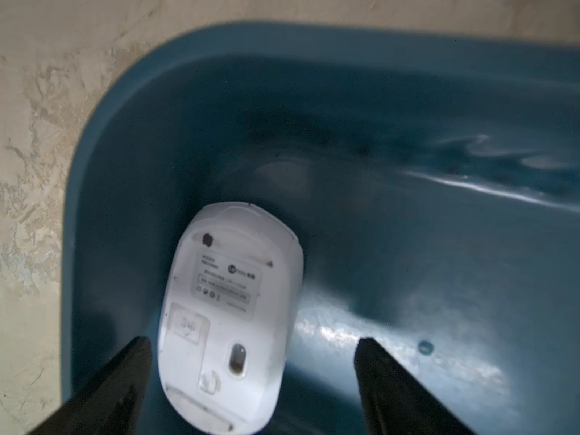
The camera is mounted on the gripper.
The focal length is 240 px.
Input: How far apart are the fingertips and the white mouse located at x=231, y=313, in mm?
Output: 19 mm.
